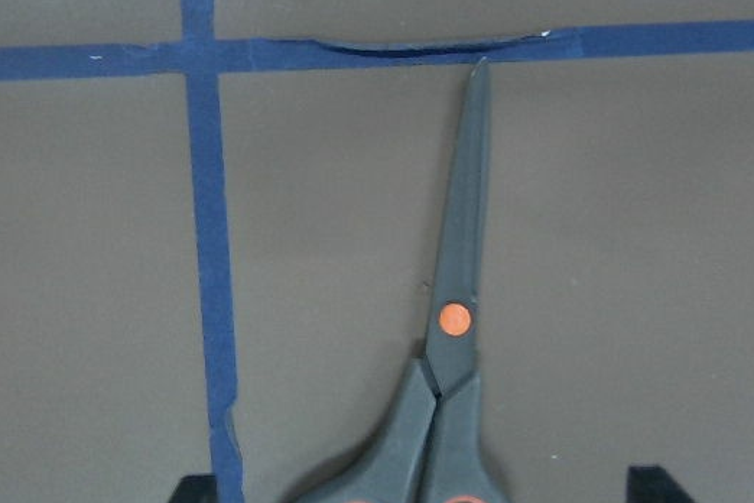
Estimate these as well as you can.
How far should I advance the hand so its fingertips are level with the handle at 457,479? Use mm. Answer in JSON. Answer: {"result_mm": 50}
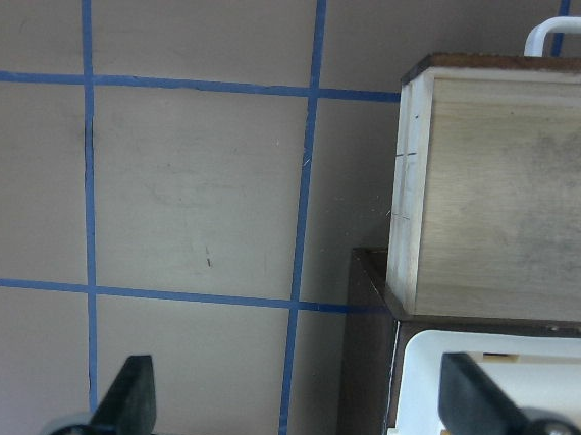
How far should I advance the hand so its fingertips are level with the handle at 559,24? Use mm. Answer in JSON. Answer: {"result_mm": 219}
